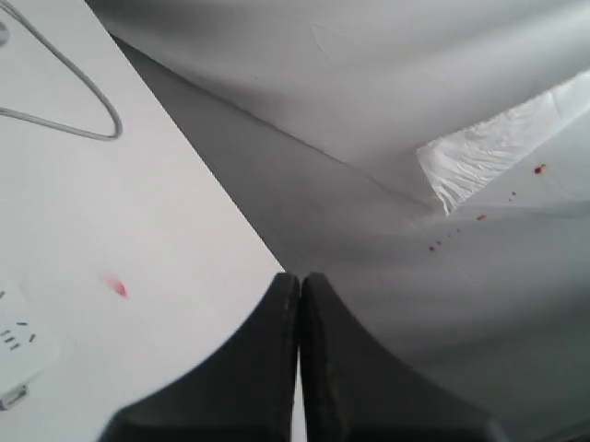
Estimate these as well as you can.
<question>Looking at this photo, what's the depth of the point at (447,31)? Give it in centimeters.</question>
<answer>80.3</answer>
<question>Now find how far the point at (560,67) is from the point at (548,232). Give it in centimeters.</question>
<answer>29.1</answer>
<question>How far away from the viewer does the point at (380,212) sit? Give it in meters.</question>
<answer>0.935</answer>
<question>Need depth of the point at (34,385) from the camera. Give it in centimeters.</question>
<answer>35.4</answer>
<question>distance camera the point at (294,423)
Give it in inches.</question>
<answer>21.4</answer>
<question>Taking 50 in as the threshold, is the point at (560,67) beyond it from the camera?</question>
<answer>No.</answer>
